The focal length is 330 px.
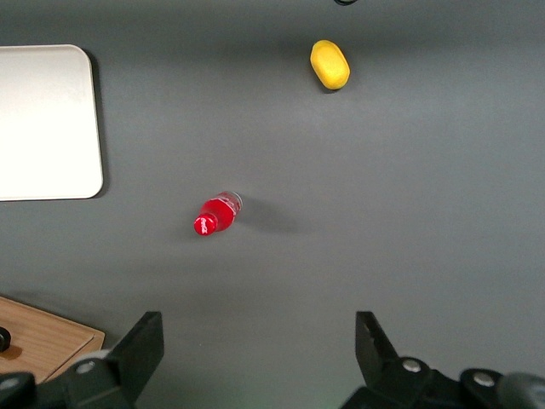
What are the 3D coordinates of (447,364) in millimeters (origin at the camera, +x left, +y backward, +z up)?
(-347, -660, -324)

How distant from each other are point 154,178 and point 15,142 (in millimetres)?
262

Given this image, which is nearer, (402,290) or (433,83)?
(433,83)

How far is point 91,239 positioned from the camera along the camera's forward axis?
0.624 metres

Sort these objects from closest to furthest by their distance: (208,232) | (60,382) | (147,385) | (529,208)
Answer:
(60,382) < (208,232) < (529,208) < (147,385)

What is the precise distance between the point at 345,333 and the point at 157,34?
2.164ft

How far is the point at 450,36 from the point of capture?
0.572 metres

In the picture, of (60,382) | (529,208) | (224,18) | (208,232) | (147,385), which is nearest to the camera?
(60,382)

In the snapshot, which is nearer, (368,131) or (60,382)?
(60,382)

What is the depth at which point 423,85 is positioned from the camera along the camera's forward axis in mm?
584

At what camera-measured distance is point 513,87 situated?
1.916ft

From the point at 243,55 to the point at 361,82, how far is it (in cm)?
21.5

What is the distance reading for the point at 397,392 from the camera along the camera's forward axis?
0.081 metres

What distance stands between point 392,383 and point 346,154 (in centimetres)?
54.1

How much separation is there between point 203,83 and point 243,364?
0.549 metres

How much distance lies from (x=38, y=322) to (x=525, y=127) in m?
0.967

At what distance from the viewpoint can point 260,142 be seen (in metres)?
0.599

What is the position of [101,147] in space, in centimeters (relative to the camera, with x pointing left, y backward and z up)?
(32.2, -60.0, 10.5)

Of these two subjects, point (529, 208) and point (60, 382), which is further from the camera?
point (529, 208)

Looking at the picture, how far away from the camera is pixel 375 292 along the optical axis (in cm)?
63.8

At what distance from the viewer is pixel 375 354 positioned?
10.7 cm

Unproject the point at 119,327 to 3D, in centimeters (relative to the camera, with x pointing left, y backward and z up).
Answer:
(31.3, -65.0, -24.5)

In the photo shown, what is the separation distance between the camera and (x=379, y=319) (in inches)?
25.44
